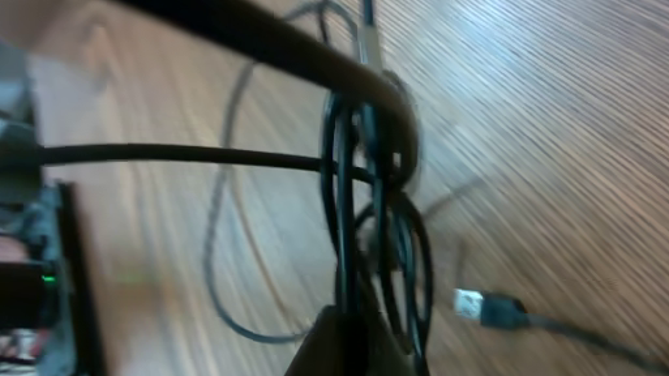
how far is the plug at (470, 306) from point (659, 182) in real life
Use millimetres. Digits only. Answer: 97
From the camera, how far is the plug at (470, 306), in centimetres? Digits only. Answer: 20.3
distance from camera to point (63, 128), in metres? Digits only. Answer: 0.588
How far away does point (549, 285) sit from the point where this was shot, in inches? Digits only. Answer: 7.2
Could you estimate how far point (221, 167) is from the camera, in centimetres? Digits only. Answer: 34.8
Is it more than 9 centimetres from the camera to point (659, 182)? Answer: yes
